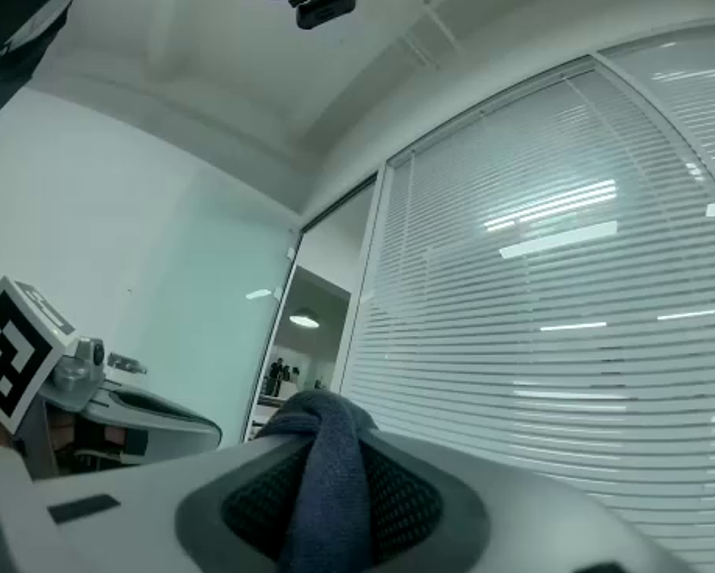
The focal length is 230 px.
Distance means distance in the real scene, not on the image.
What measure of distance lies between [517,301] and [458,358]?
19.7 centimetres

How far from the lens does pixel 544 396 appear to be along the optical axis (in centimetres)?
36.7

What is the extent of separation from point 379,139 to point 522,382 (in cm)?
145.2

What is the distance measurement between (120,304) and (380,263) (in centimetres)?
142.9

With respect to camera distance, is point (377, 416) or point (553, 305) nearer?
point (553, 305)

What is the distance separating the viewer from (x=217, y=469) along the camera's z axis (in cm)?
5.1

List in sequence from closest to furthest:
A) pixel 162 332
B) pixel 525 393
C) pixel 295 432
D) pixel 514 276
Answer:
pixel 295 432, pixel 525 393, pixel 514 276, pixel 162 332

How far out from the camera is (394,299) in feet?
2.60

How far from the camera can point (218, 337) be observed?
130.2 cm

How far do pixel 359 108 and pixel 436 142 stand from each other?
0.87 m

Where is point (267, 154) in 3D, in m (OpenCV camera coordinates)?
(-0.705, -1.079, 1.728)

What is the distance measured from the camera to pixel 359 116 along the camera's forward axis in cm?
158.1

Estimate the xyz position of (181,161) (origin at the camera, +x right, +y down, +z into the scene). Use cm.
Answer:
(-124.2, -95.3, 137.3)

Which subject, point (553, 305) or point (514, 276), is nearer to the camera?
point (553, 305)

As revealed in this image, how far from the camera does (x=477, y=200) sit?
2.361 ft

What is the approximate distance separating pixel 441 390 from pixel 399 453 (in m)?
0.53

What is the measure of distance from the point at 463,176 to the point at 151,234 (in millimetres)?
1678

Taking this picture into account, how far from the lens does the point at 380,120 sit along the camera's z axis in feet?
4.74

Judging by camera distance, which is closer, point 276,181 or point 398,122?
point 398,122

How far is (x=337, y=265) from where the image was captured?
2485 mm

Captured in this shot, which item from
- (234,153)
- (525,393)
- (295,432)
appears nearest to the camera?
(295,432)

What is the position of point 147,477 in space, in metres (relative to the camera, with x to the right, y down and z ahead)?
(-0.058, 0.051, 0.038)

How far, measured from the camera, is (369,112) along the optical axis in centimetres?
160.4
